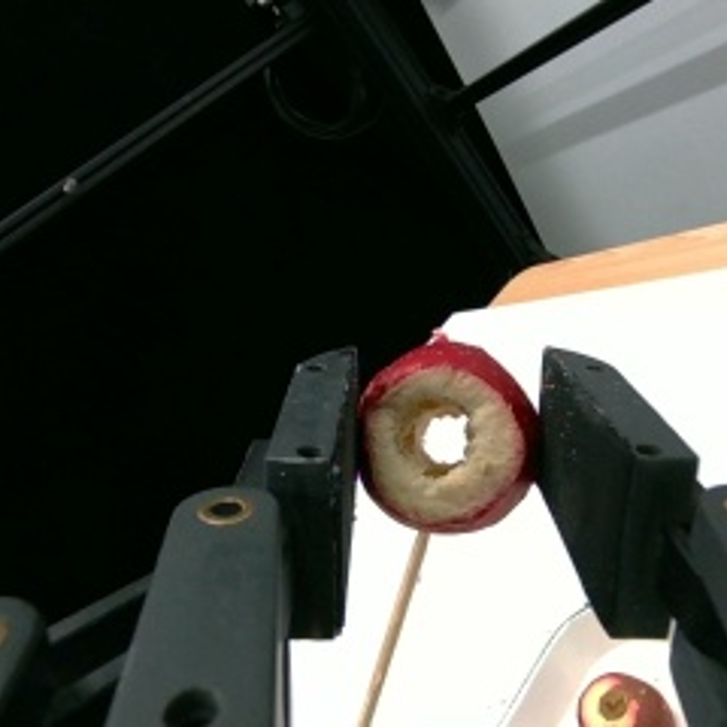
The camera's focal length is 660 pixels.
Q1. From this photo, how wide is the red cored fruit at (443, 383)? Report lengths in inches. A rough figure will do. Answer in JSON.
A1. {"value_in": 1}

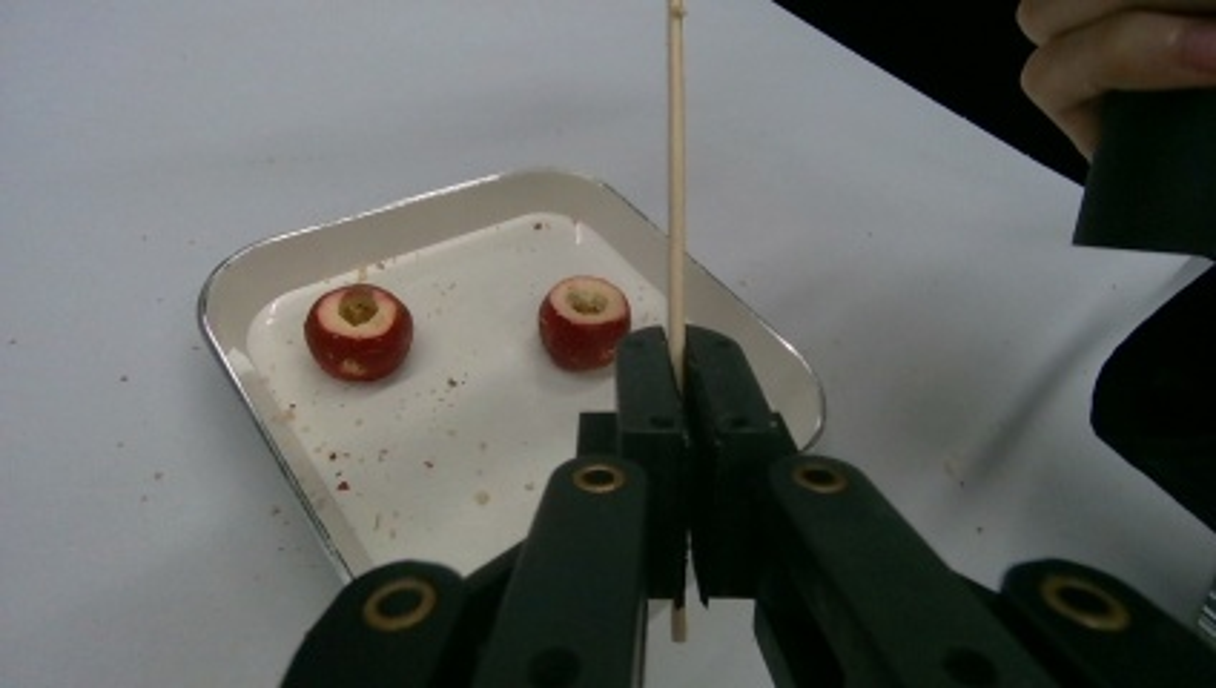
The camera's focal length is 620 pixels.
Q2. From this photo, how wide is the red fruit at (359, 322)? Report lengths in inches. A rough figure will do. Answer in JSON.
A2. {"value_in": 1}

